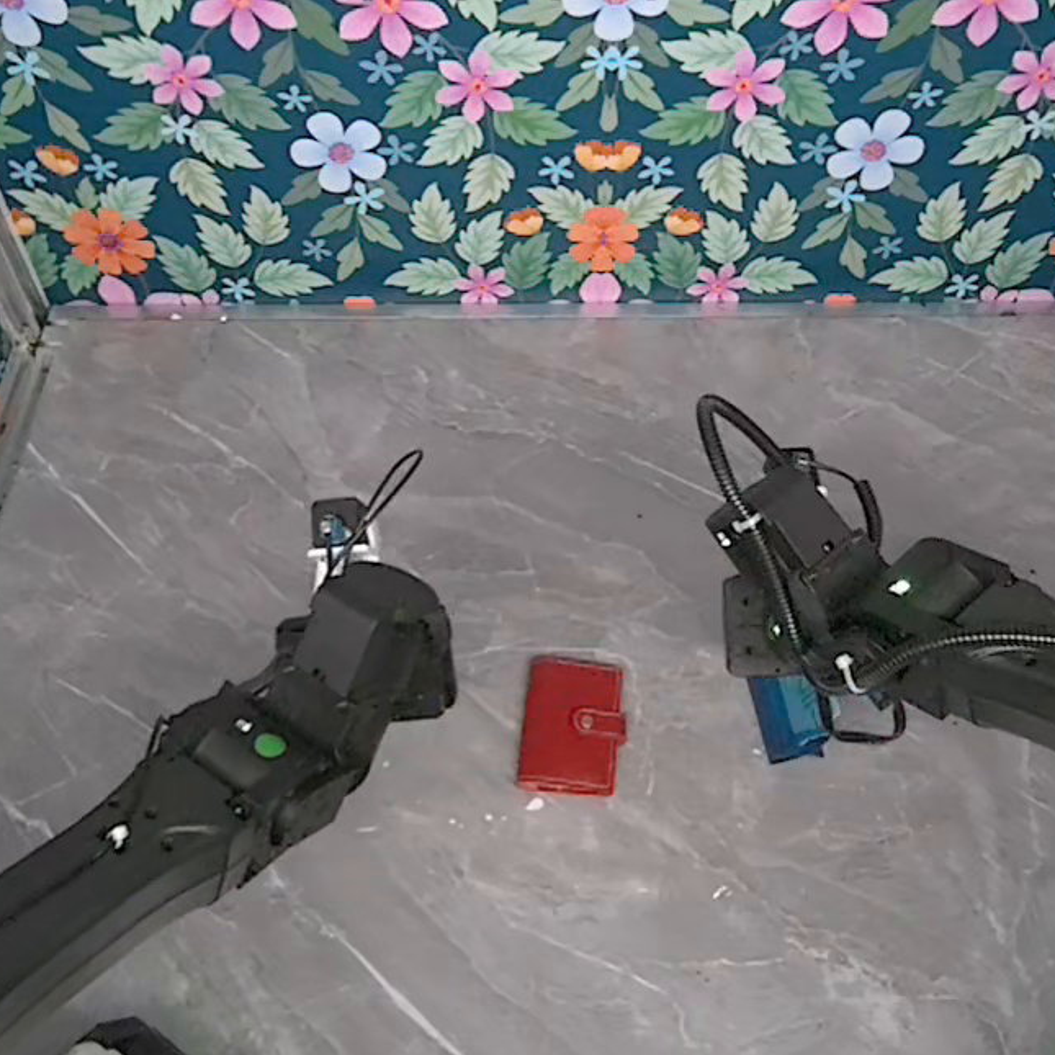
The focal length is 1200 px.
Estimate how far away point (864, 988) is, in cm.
83.0
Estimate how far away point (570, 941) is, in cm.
85.4
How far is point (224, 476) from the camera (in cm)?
111.0
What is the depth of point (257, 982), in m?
0.837
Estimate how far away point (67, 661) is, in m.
0.992
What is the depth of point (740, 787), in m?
0.919
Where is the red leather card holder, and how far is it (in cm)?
(571, 713), 93.2 cm
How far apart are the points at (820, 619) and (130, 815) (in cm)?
35.9
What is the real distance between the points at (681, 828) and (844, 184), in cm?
62.0
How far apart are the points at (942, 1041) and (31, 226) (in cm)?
106.4
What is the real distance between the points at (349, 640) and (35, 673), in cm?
48.5
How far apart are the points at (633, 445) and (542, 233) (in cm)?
23.6
